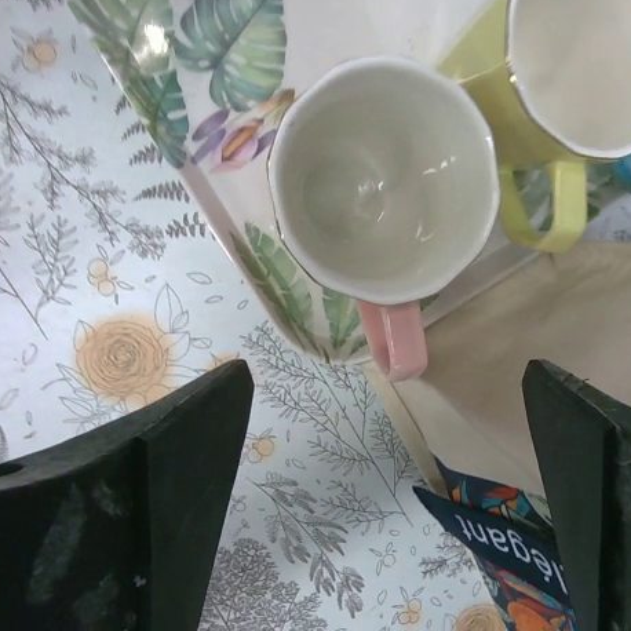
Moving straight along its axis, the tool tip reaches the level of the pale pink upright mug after 158mm.
